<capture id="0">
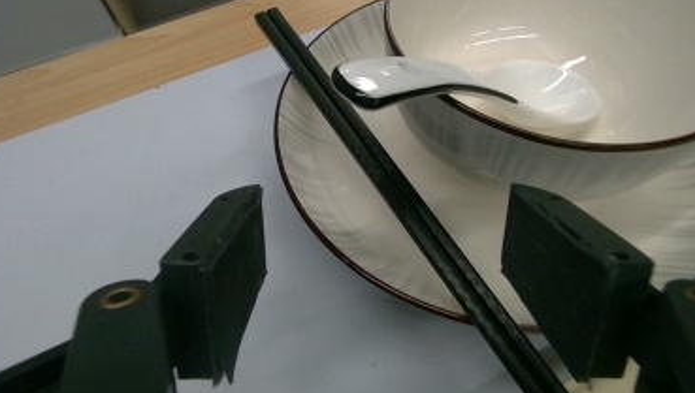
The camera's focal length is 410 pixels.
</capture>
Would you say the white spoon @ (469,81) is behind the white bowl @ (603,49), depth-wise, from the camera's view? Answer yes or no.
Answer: no
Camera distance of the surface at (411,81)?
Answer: About 10.3 centimetres from the camera.
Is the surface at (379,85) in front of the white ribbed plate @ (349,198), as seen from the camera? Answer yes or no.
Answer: yes
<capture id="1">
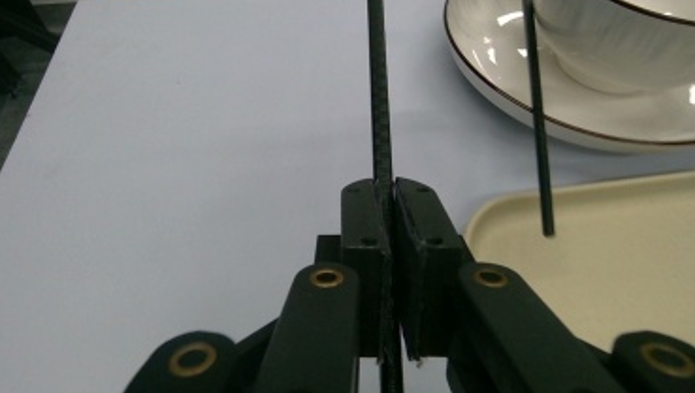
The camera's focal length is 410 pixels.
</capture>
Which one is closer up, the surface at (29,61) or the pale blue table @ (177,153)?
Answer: The pale blue table @ (177,153) is the nearer one.
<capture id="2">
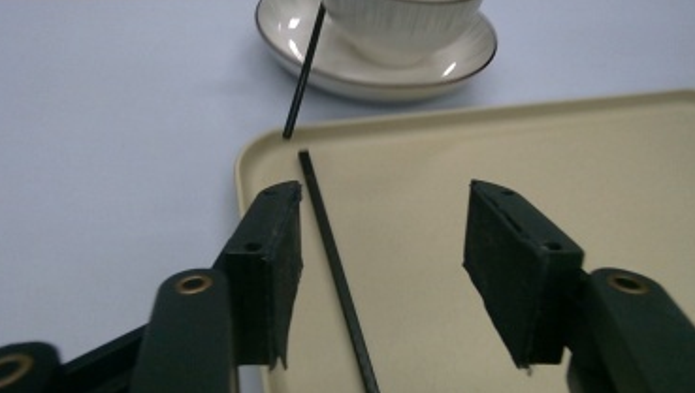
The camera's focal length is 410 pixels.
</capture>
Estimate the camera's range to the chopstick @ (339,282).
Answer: Around 18.7 centimetres.
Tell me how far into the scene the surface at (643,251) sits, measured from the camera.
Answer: It's about 22.2 centimetres away.
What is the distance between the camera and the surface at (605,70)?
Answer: Depth: 35.6 centimetres.
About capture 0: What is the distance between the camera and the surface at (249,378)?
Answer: The camera is 14.9 centimetres from the surface at (249,378).
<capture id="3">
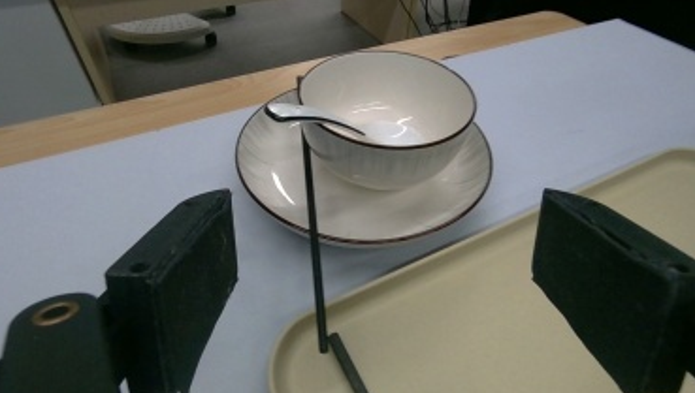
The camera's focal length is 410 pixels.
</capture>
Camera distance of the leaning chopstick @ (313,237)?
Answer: 22.7 centimetres.
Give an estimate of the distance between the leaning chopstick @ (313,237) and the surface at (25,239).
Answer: Approximately 19.7 centimetres.
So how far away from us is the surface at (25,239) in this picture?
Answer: 26.5 centimetres or so.
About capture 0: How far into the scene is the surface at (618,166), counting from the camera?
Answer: Roughly 11.1 centimetres.
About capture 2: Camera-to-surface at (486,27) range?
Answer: Maybe 32.0 centimetres.
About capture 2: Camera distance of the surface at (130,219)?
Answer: I'd estimate 20.2 centimetres.
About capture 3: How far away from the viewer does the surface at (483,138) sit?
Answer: Its depth is about 30.2 centimetres.
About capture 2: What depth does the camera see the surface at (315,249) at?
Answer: 19.9 centimetres.
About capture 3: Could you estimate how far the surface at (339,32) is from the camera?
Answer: Close to 183.6 centimetres.
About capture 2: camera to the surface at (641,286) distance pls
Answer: About 6.6 centimetres.
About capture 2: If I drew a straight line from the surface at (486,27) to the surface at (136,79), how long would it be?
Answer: Approximately 26.4 centimetres.
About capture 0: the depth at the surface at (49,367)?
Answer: Roughly 6.0 centimetres from the viewpoint.
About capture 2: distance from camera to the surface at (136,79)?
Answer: About 27.8 centimetres from the camera.
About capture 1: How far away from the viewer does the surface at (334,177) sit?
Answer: About 21.2 centimetres from the camera.
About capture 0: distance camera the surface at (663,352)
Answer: About 6.1 centimetres from the camera.
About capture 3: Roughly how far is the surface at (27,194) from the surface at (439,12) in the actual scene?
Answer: Approximately 188.6 centimetres.
